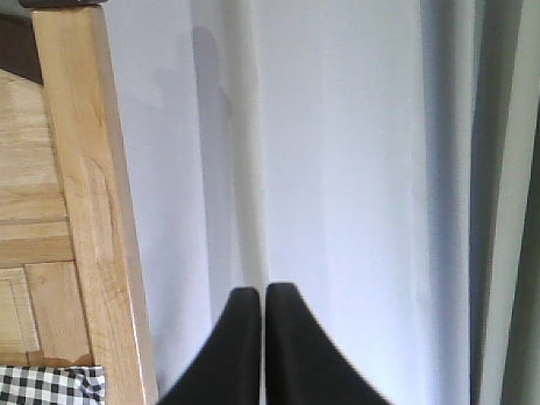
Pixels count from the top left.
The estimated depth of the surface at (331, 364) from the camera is 9cm.
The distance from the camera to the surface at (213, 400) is 8cm.
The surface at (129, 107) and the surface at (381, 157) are 35cm apart.
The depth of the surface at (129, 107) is 80cm.
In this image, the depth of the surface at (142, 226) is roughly 84cm.
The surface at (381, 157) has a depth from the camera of 79cm.
